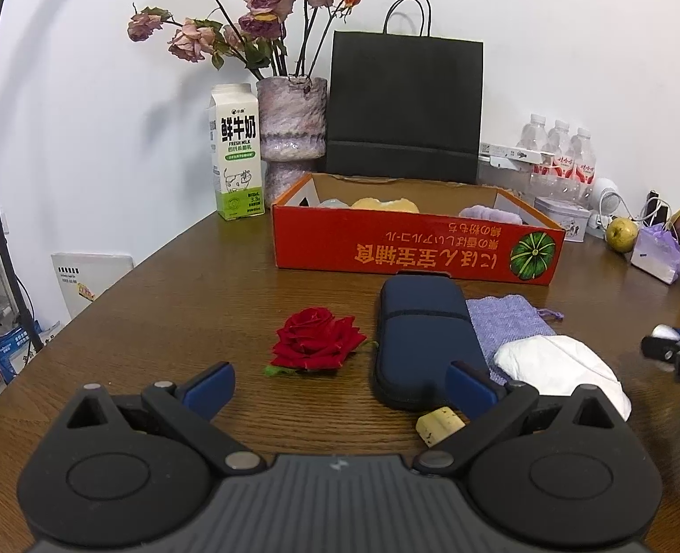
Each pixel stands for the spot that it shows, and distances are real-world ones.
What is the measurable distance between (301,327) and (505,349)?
144 millimetres

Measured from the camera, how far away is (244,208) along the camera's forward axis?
54.6cm

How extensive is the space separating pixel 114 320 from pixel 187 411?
258 millimetres

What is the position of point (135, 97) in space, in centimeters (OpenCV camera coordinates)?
(-50.0, -44.2, 60.5)

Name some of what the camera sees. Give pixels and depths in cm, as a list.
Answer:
- small cork [439,423]: 16.4 cm
- black paper bag [404,106]: 48.7 cm
- milk carton [236,164]: 50.8 cm
- red cardboard box [417,249]: 33.8 cm
- dark blue case [425,342]: 20.9 cm

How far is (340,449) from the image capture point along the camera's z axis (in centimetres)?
16.3

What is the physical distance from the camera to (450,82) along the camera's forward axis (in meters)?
0.452

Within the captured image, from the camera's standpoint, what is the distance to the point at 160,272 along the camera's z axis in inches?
14.00

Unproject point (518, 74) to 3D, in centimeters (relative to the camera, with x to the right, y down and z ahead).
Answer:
(36.9, -41.9, 51.4)

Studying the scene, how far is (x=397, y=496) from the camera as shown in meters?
0.048

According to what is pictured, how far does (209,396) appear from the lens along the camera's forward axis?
111 millimetres

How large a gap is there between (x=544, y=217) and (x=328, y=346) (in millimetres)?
334

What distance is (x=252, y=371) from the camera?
0.218 meters

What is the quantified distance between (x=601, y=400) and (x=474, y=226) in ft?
0.891

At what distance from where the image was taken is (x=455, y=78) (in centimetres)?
44.7

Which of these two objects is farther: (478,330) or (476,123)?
(476,123)

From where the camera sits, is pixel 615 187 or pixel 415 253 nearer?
pixel 415 253

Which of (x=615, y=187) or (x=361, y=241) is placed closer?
(x=361, y=241)
